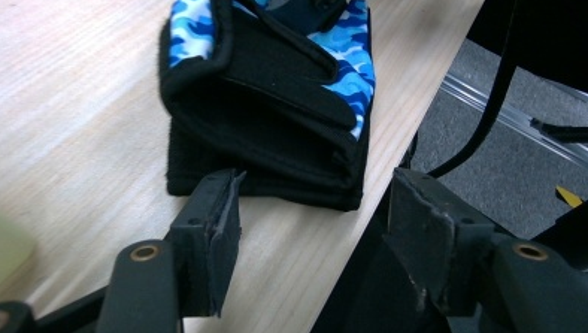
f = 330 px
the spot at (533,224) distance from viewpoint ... 102.4 cm.
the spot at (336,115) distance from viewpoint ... 11.7 cm.
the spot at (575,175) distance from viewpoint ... 116.8 cm.
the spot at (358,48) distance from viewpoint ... 14.7 cm.
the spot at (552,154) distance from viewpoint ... 119.3 cm.
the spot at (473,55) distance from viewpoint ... 137.9 cm.
